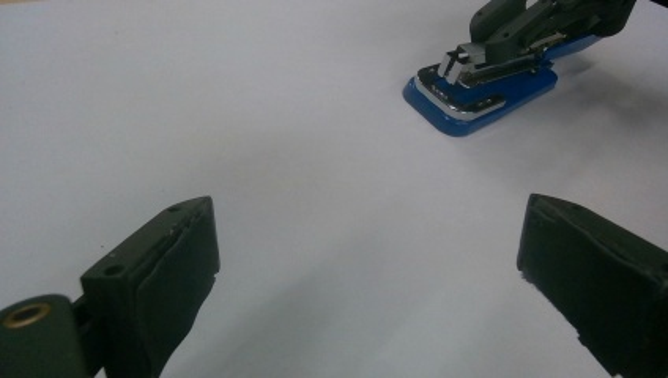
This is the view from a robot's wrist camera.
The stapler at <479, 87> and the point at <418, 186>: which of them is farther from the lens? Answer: the stapler at <479, 87>
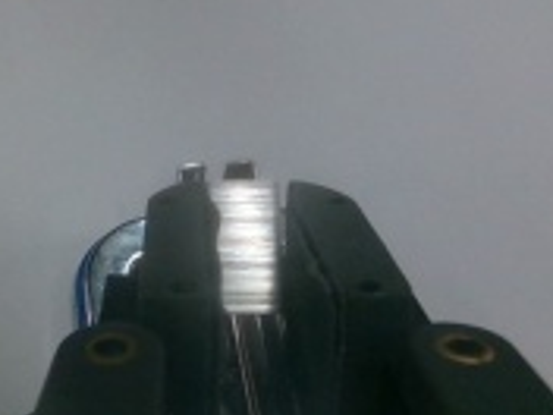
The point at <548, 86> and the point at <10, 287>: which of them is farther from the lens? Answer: the point at <548, 86>
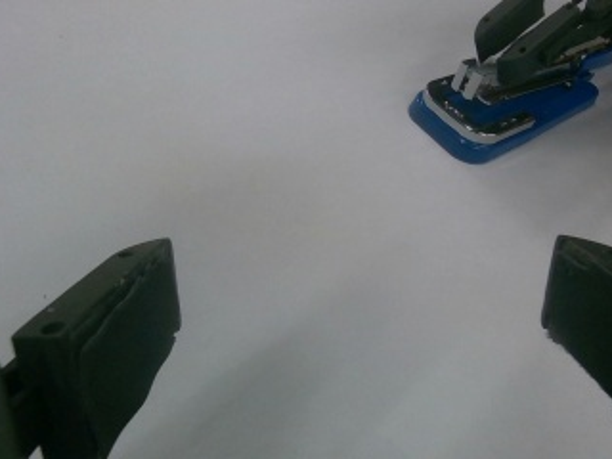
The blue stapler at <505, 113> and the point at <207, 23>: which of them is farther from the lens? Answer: the point at <207, 23>
